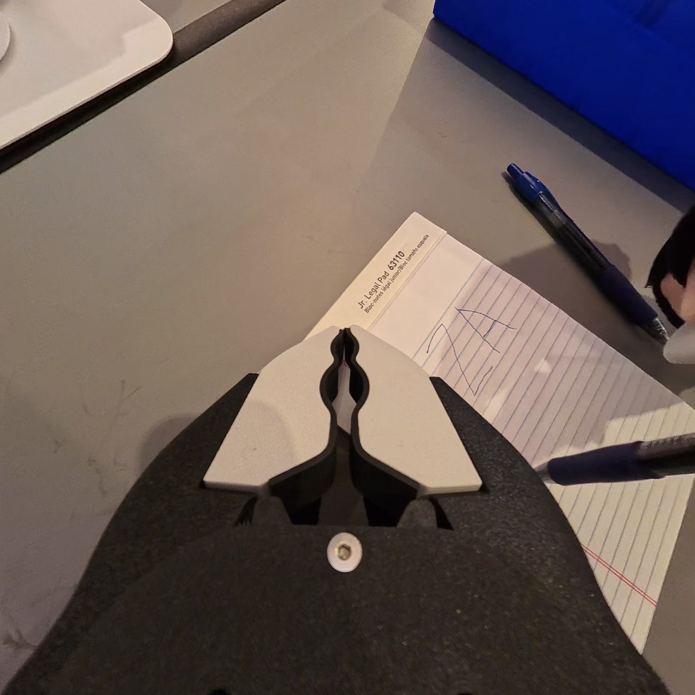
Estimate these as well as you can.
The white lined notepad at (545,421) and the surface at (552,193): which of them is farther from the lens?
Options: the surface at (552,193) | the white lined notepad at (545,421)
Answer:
the surface at (552,193)
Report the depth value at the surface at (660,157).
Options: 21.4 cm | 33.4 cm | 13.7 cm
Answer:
21.4 cm
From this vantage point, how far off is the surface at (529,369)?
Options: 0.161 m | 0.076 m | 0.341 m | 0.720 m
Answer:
0.161 m
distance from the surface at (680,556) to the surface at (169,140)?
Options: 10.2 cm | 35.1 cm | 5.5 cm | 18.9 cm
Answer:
35.1 cm
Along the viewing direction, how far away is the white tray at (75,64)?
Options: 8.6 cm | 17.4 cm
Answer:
17.4 cm
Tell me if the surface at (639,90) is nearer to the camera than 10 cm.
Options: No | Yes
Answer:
No
